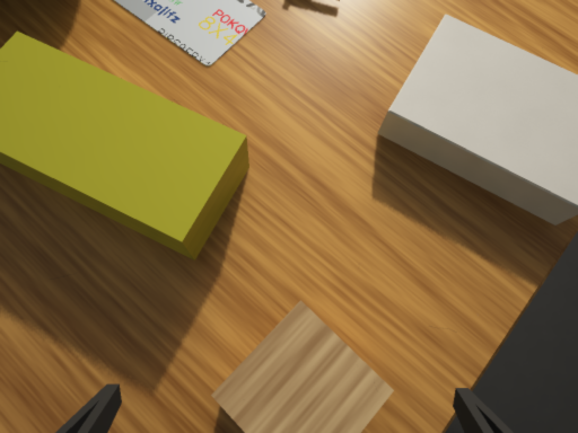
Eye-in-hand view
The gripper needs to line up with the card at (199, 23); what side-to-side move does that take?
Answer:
5.4 cm to the left
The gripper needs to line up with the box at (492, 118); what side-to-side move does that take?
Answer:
10.3 cm to the right
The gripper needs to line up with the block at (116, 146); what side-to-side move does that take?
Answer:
7.6 cm to the left
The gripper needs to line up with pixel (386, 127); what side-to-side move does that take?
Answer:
5.2 cm to the right
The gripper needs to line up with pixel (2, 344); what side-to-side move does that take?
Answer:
12.6 cm to the left
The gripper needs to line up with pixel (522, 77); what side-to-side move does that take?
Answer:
12.4 cm to the right
